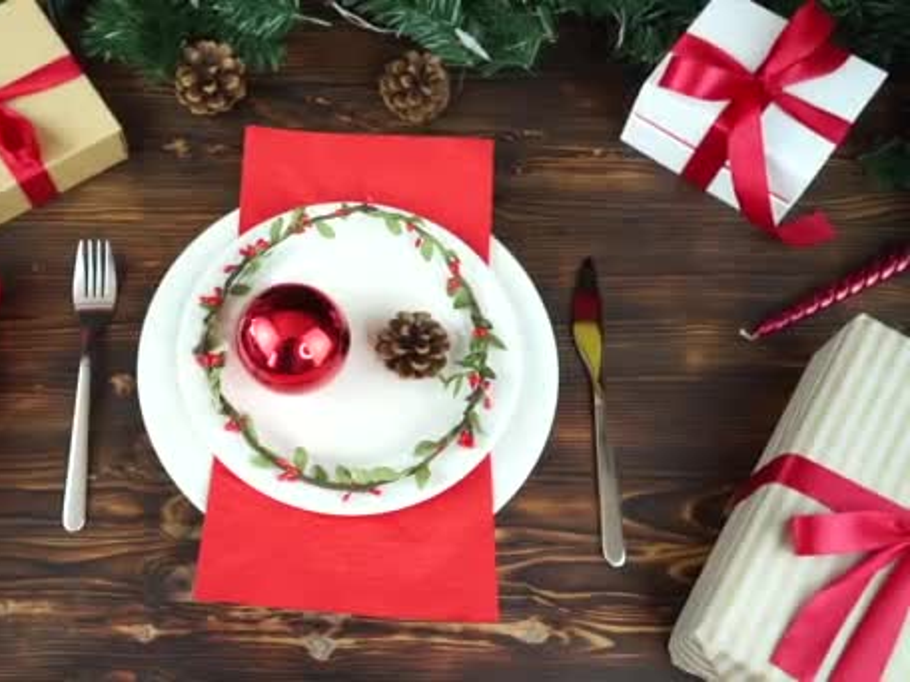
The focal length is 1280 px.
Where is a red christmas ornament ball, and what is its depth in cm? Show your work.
Location: (292, 338)
Edges: (238, 328), (348, 349)
Apparent size = sqrt((348 - 238)^2 + (349 - 328)^2) = 112 px
Actual size ≈ 6.9 cm
Distance from the camera = focal length * actual size / apparent size = 1280 * 6.9 / 112 = 78.9 cm
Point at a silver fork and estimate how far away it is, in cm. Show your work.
Location: (90, 324)
Edges: (72, 531), (98, 240)
Apparent size = sqrt((98 - 72)^2 + (531 - 240)^2) = 292 px
Actual size ≈ 19.6 cm
Distance from the camera = focal length * actual size / apparent size = 1280 * 19.6 / 292 = 85.9 cm
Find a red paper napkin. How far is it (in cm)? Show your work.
Location: (390, 543)
Edges: (350, 611), (374, 136)
Apparent size = sqrt((374 - 350)^2 + (611 - 136)^2) = 476 px
Actual size ≈ 29.7 cm
Distance from the camera = focal length * actual size / apparent size = 1280 * 29.7 / 476 = 79.9 cm
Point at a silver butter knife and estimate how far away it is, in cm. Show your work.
Location: (593, 369)
Edges: (585, 262), (617, 565)
Apparent size = sqrt((617 - 585)^2 + (565 - 262)^2) = 305 px
Actual size ≈ 20.1 cm
Distance from the camera = focal length * actual size / apparent size = 1280 * 20.1 / 305 = 84.4 cm
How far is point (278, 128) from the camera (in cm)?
90.4
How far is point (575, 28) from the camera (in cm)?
92.3
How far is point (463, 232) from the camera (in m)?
0.856
